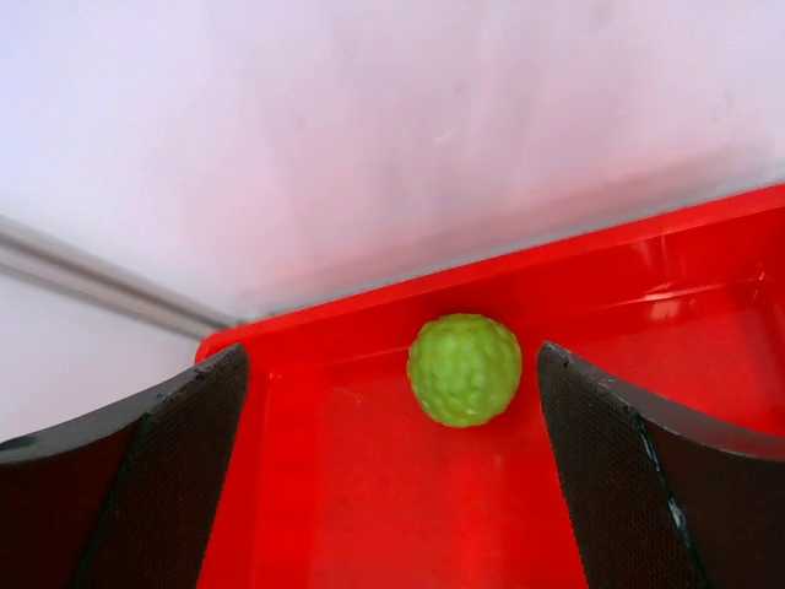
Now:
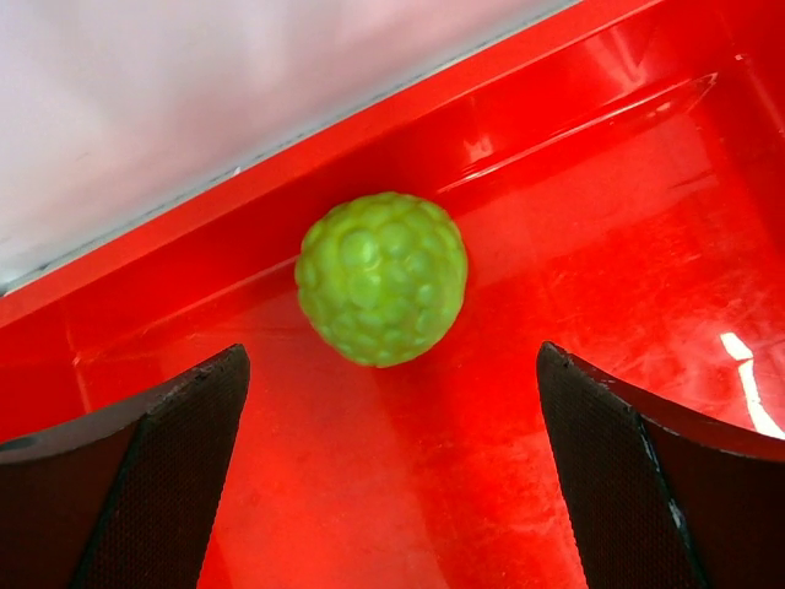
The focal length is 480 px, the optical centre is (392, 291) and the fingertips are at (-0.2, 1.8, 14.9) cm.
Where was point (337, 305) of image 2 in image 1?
[424, 373]
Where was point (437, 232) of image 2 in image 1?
[499, 345]
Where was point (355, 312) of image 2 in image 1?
[433, 379]
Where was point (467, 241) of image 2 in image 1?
[528, 363]
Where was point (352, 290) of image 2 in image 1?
[434, 364]
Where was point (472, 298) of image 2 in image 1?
[525, 402]
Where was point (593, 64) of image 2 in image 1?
[643, 259]
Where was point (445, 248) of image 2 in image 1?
[503, 357]
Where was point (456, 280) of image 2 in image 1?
[507, 381]
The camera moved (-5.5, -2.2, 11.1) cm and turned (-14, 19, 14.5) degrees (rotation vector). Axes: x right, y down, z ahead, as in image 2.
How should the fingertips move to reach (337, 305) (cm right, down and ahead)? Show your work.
Same point in image 1: (424, 373)
Lens distortion: small
Corrected for the turn = (424, 373) rotated by (14, -19, -14.5) degrees = (268, 266)
Disparity in x = 268 - 337 = -69 px
Pixels from centre = 268 - 392 = -124 px
Depth = (focal length * move right - pixels from centre * move ahead) / disparity = (480 * (-5.5) - (-124) * 11.1) / (-69) = (-2640 - (-1376.4)) / (-69) = -1263.6 / (-69) = 18.3 cm
Right of the camera = (x - centre x) * depth / focal length = (337 - 392) * 18.3 / 480 = -2.1 cm
Down from the camera = (y - centre y) * depth / focal length = (305 - 291) * 18.3 / 480 = 0.5 cm
From the fingertips = (right, down, depth) - fingertips = (-2.1, 0.5, 18.3) - (-0.2, 1.8, 14.9) = (-1.9, -1.3, 3.4) cm
Between the fingers? no
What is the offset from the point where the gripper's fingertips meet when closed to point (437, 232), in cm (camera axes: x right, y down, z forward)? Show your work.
Same point in image 1: (499, 345)
Lens distortion: small
Corrected for the turn = (499, 345) rotated by (14, -19, -14.5) degrees = (334, 219)
Disparity in x = 334 - 437 = -103 px
Pixels from centre = 334 - 392 = -58 px
Depth = (focal length * move right - pixels from centre * move ahead) / disparity = (480 * (-5.5) - (-58) * 11.1) / (-103) = (-2640 - (-643.8)) / (-103) = -1996.2 / (-103) = 19.4 cm
Right of the camera = (x - centre x) * depth / focal length = (437 - 392) * 19.4 / 480 = 1.8 cm
Down from the camera = (y - centre y) * depth / focal length = (232 - 291) * 19.4 / 480 = -2.4 cm
From the fingertips = (right, down, depth) - fingertips = (1.8, -2.4, 19.4) - (-0.2, 1.8, 14.9) = (2.0, -4.2, 4.5) cm
Between the fingers? no
